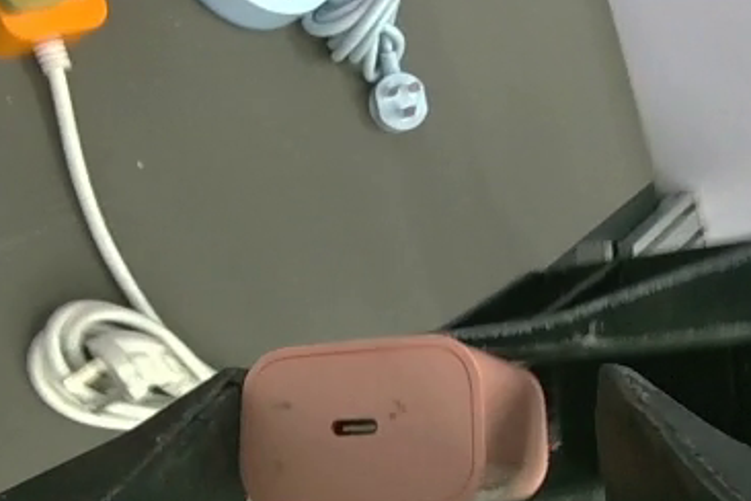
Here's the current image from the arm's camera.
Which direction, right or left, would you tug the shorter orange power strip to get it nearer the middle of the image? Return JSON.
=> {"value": "right"}
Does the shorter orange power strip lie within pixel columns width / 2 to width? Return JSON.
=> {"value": "no"}
